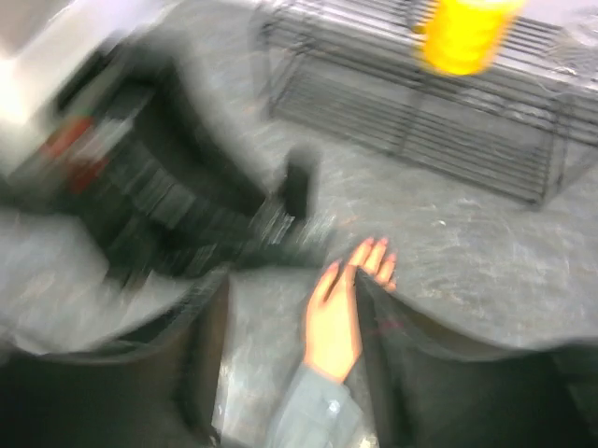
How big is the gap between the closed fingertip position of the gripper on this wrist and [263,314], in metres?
0.32

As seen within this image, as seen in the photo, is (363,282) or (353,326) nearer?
(363,282)

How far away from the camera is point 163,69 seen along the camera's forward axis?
0.14m

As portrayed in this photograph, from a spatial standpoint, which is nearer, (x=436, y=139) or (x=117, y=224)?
(x=117, y=224)

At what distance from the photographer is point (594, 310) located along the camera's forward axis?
45.7 cm

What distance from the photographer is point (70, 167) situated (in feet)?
0.39

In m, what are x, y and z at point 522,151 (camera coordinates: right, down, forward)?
(0.349, -0.114, 0.561)

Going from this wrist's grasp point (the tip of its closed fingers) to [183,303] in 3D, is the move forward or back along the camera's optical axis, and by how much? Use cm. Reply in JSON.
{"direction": "back", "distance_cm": 4.3}

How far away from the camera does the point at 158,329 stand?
3.42 inches

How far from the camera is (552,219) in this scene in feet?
1.69

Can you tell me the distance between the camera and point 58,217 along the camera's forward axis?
139mm

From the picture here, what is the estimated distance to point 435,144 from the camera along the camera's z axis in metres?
0.57

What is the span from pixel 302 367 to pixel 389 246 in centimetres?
19.9

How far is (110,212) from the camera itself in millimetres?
138

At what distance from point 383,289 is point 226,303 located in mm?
59

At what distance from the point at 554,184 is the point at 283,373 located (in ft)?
1.56

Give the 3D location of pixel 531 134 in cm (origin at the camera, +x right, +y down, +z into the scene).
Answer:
(37.2, -14.3, 57.4)

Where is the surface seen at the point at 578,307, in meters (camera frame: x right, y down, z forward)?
(0.357, 0.105, 0.458)

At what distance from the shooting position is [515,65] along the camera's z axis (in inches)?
24.96

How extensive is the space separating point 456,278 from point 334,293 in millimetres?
169

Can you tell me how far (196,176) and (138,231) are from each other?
32 millimetres

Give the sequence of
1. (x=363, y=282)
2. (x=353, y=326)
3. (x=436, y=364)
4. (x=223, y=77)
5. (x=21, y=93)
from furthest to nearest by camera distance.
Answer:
(x=223, y=77) > (x=353, y=326) > (x=363, y=282) > (x=21, y=93) > (x=436, y=364)

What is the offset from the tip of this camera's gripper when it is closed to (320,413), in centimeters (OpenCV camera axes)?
(2.5, 16.9, 21.5)

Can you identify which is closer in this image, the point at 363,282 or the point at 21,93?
the point at 21,93

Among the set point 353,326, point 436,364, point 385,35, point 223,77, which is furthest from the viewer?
point 385,35

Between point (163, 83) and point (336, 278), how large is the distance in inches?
14.20

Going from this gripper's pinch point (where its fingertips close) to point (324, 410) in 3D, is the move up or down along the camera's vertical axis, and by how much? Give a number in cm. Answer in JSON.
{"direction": "down", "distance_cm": 16.6}
